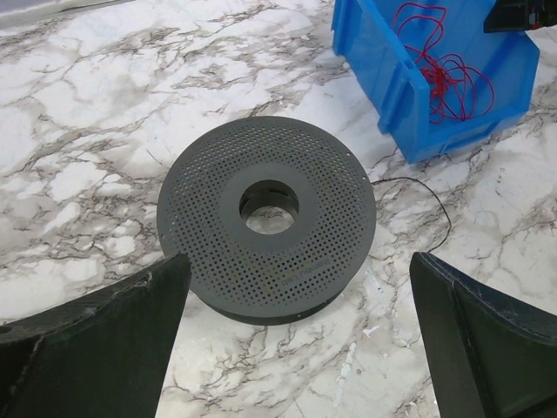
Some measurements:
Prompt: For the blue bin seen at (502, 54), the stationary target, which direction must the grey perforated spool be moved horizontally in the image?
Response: right

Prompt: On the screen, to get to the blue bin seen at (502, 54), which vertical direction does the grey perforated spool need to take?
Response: up

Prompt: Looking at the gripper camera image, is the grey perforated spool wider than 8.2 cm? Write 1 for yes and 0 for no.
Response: 1

